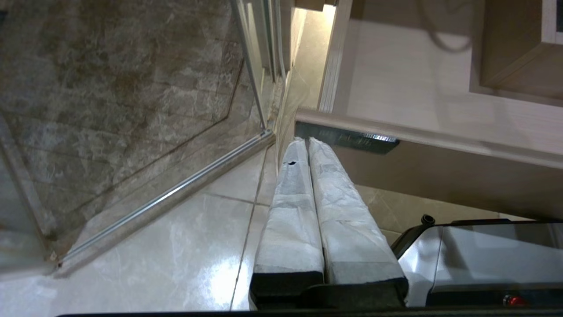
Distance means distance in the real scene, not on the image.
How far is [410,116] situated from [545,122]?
0.222m

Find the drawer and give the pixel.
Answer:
[440,136]

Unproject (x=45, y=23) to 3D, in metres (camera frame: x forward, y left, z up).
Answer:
(0.824, 0.680, 0.407)

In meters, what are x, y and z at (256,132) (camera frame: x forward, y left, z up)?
(0.699, 0.062, 0.079)

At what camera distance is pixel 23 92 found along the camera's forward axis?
2.518ft

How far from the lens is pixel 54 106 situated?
0.754 meters

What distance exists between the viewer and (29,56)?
797mm

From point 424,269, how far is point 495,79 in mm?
322

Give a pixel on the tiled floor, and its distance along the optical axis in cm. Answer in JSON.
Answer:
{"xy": [176, 246], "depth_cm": 68.0}

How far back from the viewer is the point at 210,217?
69.4 centimetres

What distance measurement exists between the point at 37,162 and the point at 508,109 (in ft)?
3.361

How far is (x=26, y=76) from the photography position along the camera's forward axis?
78.0 cm

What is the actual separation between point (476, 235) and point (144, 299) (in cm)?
68.0

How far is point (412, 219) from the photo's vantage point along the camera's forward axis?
678 millimetres

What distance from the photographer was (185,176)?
0.687 metres

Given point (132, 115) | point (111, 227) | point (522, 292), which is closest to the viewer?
point (522, 292)

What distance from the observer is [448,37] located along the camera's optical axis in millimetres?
504

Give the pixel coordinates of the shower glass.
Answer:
(110, 88)

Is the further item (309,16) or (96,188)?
(309,16)

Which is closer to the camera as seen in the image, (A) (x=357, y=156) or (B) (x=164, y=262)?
(A) (x=357, y=156)
